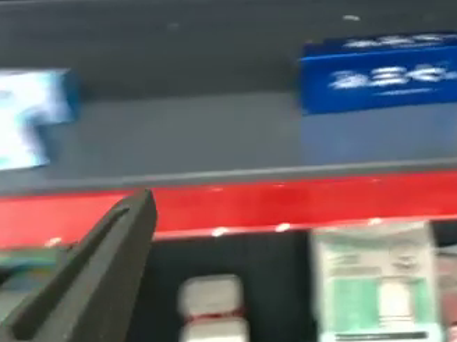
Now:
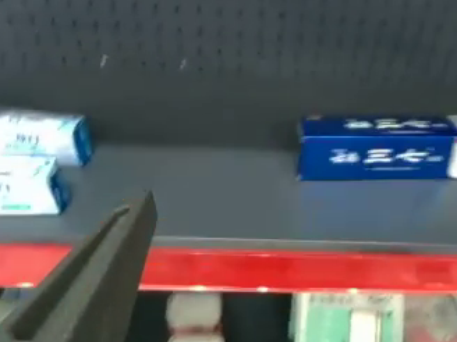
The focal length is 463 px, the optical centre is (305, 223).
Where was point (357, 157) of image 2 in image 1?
[362, 80]
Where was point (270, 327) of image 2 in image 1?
[294, 309]
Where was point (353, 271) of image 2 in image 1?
[375, 199]
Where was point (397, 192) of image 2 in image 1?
[414, 117]
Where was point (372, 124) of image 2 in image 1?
[376, 41]
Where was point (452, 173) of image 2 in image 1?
out of view
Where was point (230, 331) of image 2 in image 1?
[252, 313]
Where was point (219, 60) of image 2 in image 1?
[210, 20]
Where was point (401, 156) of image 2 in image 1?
[412, 74]
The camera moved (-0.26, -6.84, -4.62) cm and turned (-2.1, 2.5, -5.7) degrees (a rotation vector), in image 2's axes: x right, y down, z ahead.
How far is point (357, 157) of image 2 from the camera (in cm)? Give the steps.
In image 1: (362, 80)
Lens distortion: small
Without the rotation = (362, 80) rotated by (2.1, -2.5, 5.7) degrees = (357, 67)
Parallax in y = 67 - 157 = -90 px
Pixels from centre = 67 - 223 = -156 px
Depth = (focal length * move down - pixels from centre * move ahead) / parallax = (463 * (-6.84) - (-156) * (-4.62)) / (-90) = (-3166.92 - 720.72) / (-90) = -3887.64 / (-90) = 43.2 cm
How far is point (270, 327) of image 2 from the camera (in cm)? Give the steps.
In image 1: (294, 309)
Lens distortion: small
Without the rotation = (294, 309) rotated by (2.1, -2.5, 5.7) degrees = (266, 289)
Parallax in y = 289 - 327 = -38 px
Pixels from centre = 289 - 223 = 66 px
Depth = (focal length * move down - pixels from centre * move ahead) / parallax = (463 * (-6.84) - 66 * (-4.62)) / (-38) = (-3166.92 - (-304.92)) / (-38) = -2862 / (-38) = 75.3 cm
